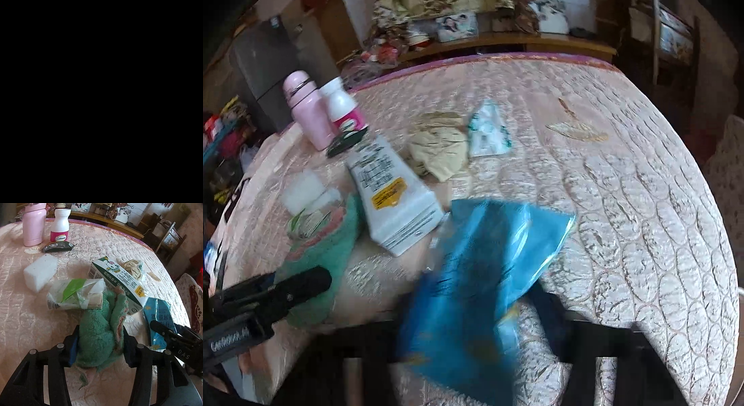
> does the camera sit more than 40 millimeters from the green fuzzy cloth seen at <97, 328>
yes
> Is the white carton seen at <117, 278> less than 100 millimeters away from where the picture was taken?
no
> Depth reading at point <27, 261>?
151 millimeters
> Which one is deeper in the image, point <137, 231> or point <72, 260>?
point <137, 231>
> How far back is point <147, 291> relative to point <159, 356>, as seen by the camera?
105 millimeters
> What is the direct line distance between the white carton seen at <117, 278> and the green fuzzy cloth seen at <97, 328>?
95 millimeters
